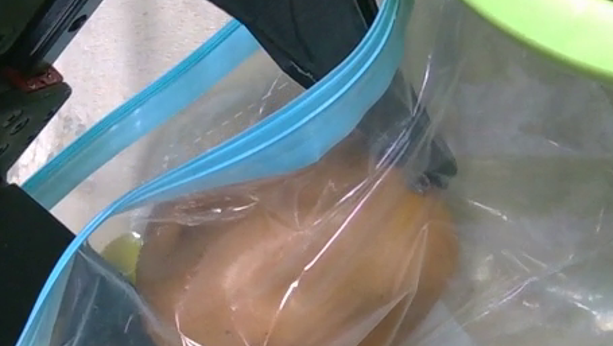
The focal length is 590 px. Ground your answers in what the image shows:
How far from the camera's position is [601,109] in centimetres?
14.9

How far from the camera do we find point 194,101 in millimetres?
202

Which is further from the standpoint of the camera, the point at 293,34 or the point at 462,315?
the point at 462,315

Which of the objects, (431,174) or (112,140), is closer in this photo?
(431,174)

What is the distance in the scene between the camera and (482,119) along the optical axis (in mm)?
163

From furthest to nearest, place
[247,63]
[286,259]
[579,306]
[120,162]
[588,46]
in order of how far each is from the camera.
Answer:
1. [120,162]
2. [247,63]
3. [579,306]
4. [286,259]
5. [588,46]

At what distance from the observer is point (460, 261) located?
16.1cm

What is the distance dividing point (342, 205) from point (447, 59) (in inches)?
2.33

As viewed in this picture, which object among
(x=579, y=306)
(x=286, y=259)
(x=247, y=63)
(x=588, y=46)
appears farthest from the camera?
(x=247, y=63)

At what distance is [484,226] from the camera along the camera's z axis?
0.16 metres

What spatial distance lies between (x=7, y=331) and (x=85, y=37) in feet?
0.47

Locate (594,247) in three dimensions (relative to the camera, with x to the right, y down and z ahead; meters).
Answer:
(0.073, 0.019, 0.149)

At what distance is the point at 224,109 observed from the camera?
0.653 feet

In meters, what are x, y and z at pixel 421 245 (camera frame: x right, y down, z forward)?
(0.028, 0.018, 0.141)

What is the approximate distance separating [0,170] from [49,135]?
0.313 feet

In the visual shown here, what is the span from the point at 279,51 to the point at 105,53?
15.6 cm

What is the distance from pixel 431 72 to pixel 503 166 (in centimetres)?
3.2

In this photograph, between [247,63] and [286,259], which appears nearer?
[286,259]

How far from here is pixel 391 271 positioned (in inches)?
5.34

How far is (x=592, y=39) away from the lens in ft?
0.25

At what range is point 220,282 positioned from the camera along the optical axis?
12.9cm

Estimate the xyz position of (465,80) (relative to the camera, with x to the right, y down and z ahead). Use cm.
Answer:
(4.3, -2.5, 16.3)

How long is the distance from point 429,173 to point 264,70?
0.08 meters
